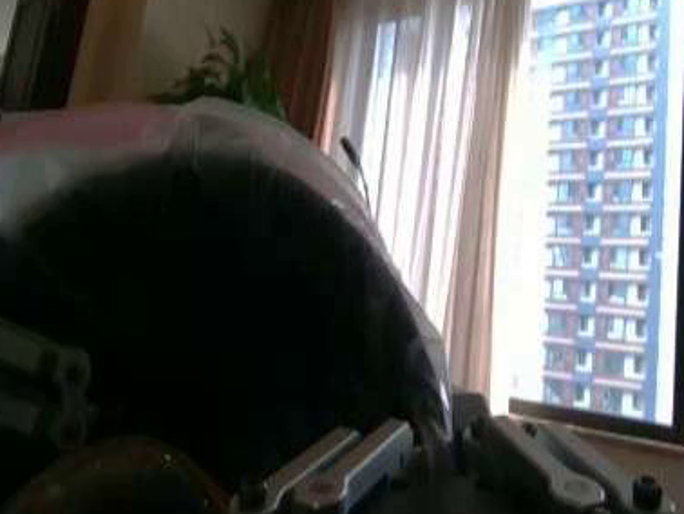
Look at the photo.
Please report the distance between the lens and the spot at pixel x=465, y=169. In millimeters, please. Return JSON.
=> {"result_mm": 2917}
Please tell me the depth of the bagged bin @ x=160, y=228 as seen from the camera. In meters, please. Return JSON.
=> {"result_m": 0.227}
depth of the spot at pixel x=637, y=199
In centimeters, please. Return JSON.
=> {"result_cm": 263.1}
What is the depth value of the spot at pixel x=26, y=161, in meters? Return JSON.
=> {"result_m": 0.225}
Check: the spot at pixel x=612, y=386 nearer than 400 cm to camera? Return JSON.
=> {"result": true}
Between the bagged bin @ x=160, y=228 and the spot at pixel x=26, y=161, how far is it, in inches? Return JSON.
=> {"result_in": 2.0}
